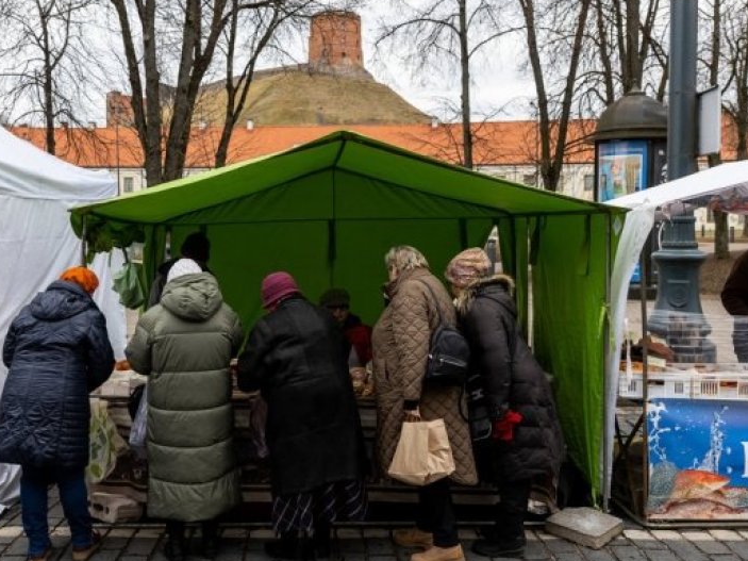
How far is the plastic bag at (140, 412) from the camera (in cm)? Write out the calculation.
Opposite edges: (145, 382), (139, 449)
Actual span ≈ 37.2 cm
Span in the image = sqrt((145 - 139)^2 + (449 - 382)^2) = 67 px
Focal length ≈ 830 px
Depth = focal length * actual span / span in the image = 830 * 37.2 / 67 = 460.8 cm
